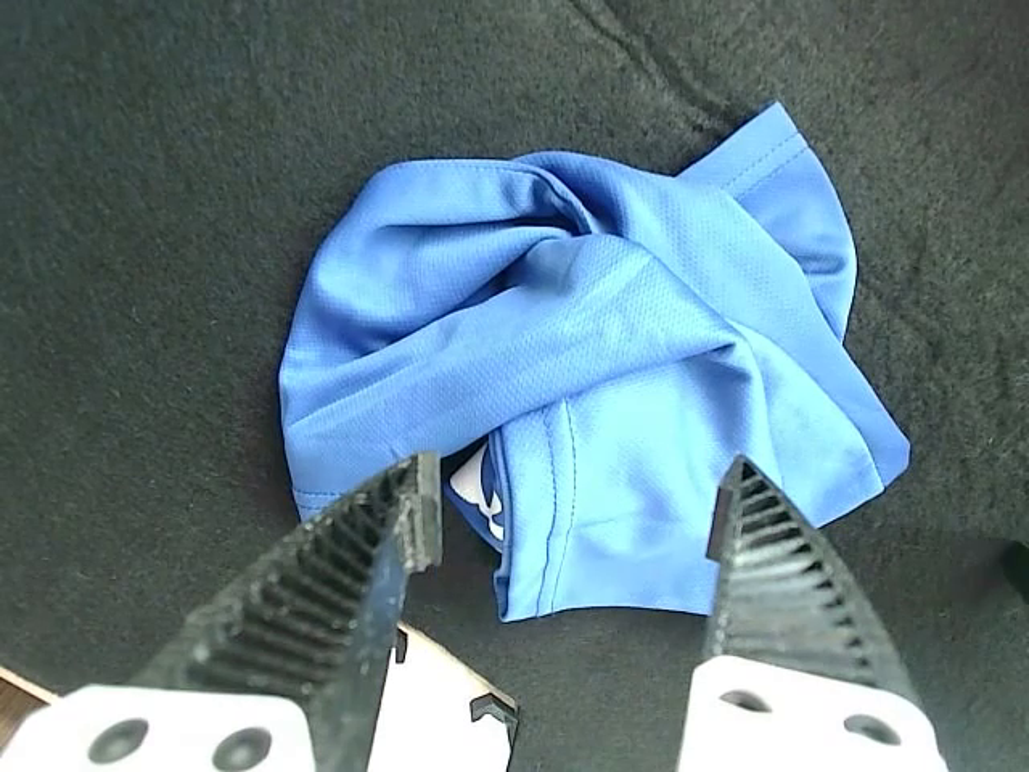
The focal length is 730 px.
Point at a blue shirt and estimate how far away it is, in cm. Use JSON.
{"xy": [595, 404], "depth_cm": 24.5}
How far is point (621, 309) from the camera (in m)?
0.229
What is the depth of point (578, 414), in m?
0.245
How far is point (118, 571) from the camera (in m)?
0.277
